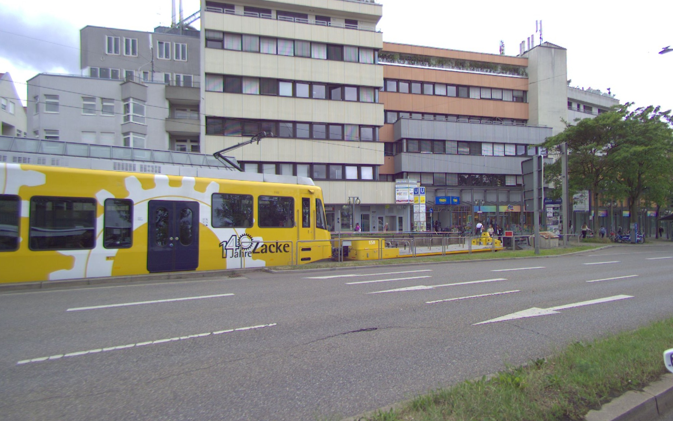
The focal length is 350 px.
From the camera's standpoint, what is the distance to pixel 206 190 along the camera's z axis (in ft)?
40.2

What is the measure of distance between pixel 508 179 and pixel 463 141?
24.0ft

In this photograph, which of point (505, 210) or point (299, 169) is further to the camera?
point (505, 210)

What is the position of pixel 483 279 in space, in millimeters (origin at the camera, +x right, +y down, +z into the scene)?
(4025, 1805, 9558)

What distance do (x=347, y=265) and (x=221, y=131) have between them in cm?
2389

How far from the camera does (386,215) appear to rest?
39.1 meters

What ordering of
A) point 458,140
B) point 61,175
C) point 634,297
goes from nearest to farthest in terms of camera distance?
point 634,297 < point 61,175 < point 458,140

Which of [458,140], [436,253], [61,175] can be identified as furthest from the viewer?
[458,140]

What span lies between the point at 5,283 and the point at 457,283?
11.3 metres

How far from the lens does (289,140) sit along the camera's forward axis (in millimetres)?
33438

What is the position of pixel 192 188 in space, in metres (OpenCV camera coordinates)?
(-4.89, -0.73, 12.02)

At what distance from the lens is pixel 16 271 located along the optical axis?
9.55m

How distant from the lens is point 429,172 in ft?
138

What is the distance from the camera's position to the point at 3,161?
31.4 ft

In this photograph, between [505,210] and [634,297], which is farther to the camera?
[505,210]

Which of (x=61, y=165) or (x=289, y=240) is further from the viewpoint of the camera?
(x=289, y=240)

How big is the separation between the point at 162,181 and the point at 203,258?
2785 millimetres

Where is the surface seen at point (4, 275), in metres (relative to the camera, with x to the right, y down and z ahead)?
(-8.81, 1.65, 9.42)

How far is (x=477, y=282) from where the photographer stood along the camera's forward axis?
8.87 metres

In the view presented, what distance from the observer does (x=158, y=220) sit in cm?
1370

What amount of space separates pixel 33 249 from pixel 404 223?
32.9 metres

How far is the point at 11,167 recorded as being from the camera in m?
9.57

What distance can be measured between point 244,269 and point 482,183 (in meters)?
38.7
